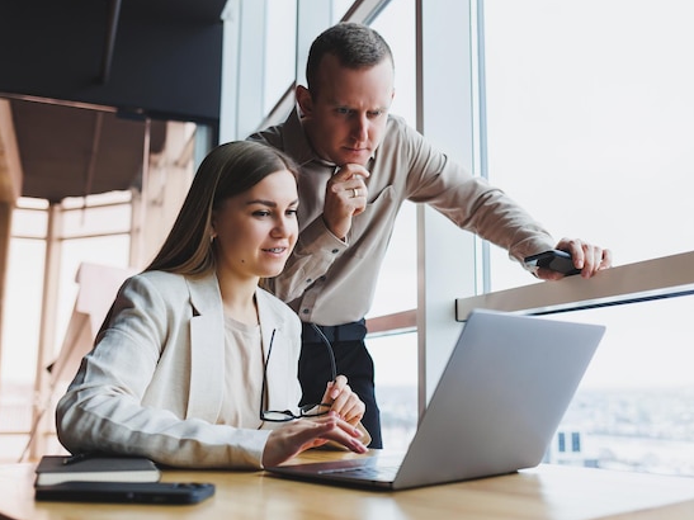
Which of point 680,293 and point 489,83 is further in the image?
point 489,83

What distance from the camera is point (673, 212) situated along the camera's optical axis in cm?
145

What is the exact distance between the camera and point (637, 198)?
1.53 m

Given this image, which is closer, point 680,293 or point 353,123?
point 680,293

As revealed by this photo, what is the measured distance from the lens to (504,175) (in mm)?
2047

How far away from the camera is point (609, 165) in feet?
5.25

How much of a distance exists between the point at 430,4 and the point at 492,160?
1.51ft

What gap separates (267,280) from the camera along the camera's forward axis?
1.83 m

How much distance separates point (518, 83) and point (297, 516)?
153cm

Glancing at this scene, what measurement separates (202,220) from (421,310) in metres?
0.80

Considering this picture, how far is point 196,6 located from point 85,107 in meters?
0.82

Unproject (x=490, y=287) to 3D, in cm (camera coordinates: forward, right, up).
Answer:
(209, 39, -7)

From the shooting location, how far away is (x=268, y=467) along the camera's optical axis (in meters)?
0.94

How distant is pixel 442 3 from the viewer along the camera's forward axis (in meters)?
2.13

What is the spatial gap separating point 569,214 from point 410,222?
748 millimetres

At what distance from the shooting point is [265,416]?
134 cm

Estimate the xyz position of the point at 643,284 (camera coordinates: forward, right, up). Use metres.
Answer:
(1.38, 0.53, -0.04)

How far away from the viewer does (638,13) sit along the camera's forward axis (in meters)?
1.55

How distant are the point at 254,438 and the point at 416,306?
1174mm

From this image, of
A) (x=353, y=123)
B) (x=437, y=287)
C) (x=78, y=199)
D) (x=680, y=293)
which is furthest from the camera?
(x=78, y=199)

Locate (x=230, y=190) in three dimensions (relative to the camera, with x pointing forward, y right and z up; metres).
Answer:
(1.40, -0.21, 0.13)

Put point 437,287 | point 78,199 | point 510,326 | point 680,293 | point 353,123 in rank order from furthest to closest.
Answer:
point 78,199
point 437,287
point 353,123
point 680,293
point 510,326

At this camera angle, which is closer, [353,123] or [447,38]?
[353,123]
